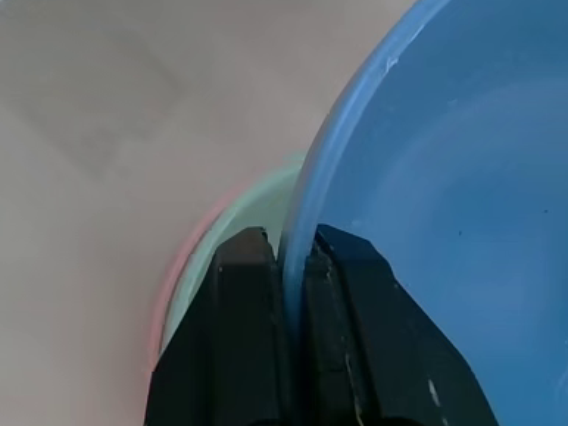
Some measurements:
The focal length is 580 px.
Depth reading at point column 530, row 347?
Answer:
136 mm
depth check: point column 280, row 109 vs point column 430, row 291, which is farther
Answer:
point column 280, row 109
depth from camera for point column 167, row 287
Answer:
220 mm
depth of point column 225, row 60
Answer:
257 mm
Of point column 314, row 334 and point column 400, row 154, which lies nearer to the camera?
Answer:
point column 314, row 334
